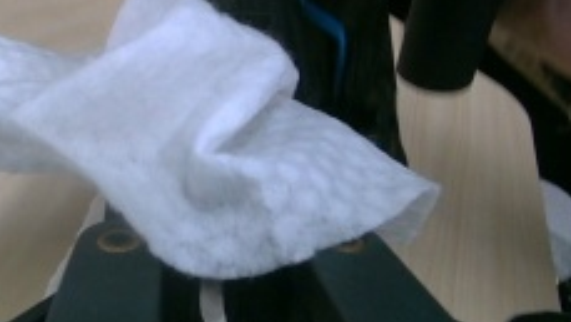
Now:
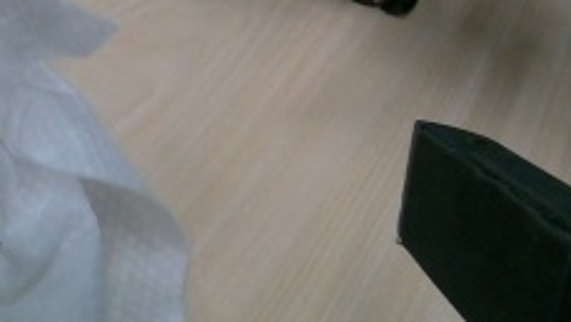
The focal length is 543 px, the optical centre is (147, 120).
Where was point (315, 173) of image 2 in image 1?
hidden
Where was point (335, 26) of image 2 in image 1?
hidden
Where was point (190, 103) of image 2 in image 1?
out of view
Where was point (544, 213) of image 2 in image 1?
on the gripper
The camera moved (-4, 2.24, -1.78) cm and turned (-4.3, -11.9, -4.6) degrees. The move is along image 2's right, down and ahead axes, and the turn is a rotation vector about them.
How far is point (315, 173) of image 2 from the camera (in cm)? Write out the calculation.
In image 1: hidden, so can't triangulate
Estimated depth ≈ 18.3 cm
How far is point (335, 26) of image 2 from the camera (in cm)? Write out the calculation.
In image 1: hidden, so can't triangulate
Estimated depth ≈ 23.1 cm
